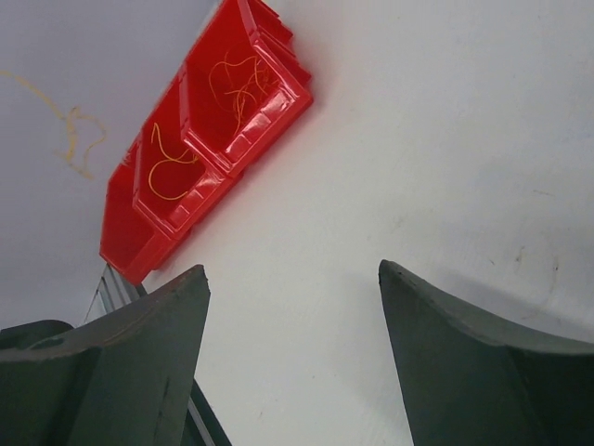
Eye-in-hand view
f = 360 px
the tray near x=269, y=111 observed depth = 336 mm.
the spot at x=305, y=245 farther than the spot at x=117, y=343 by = 233 mm.
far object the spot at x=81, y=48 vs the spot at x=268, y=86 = The spot at x=81, y=48.
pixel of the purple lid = Not in this picture.
